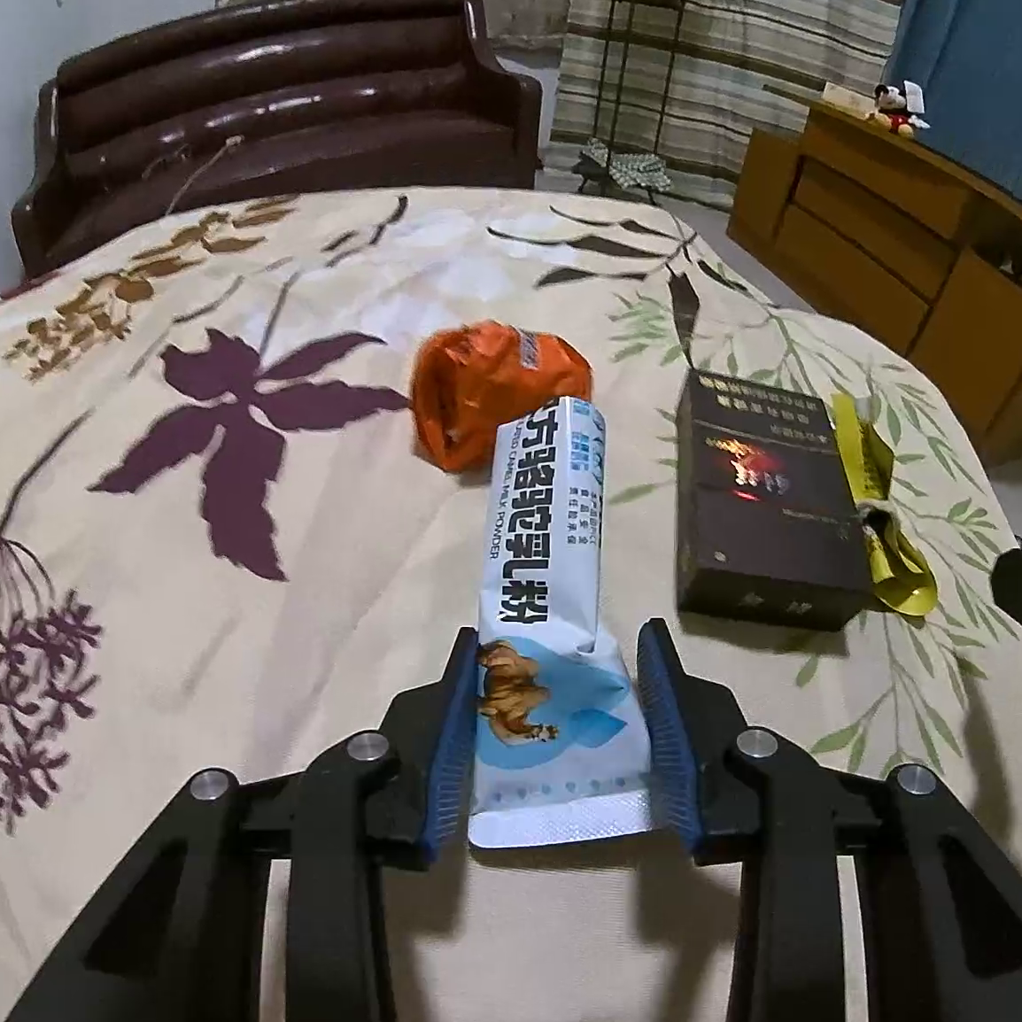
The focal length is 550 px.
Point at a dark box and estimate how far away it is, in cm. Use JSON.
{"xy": [771, 546], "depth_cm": 13.7}
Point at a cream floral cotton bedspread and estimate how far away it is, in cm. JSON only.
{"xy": [151, 534], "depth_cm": 13.6}
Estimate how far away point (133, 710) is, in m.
0.102
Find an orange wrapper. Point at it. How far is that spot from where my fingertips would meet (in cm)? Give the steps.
Where the fingertips would meet: at (559, 650), depth ≈ 13.1 cm
Orange wrapper: at (486, 375), depth ≈ 15.0 cm
Ahead = object depth − fingertip depth = 15.0 − 13.1 = 1.9 cm
Right of the fingertips ≈ -2.1 cm
Down from the fingertips ≈ -7.3 cm
Straight-line distance = √(ahead² + right² + down²) = √(1.9² + (-2.1)² + (-7.3)²) = 7.8 cm
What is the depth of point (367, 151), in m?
1.377
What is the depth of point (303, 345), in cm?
20.1
